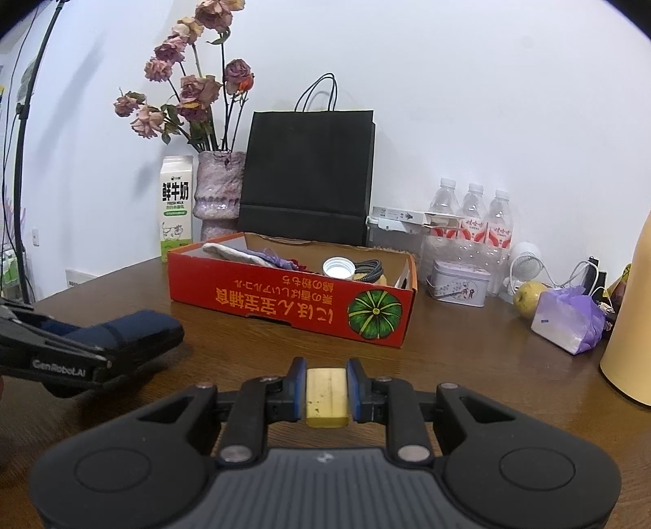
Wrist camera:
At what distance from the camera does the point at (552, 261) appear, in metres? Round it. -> 0.56 metres
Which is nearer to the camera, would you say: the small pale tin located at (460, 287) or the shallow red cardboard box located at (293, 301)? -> The shallow red cardboard box
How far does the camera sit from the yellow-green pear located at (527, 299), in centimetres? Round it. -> 44 centimetres
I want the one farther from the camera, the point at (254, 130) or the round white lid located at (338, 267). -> The point at (254, 130)
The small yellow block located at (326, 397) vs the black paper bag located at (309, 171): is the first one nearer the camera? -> Yes
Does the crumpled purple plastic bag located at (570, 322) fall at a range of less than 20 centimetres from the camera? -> No
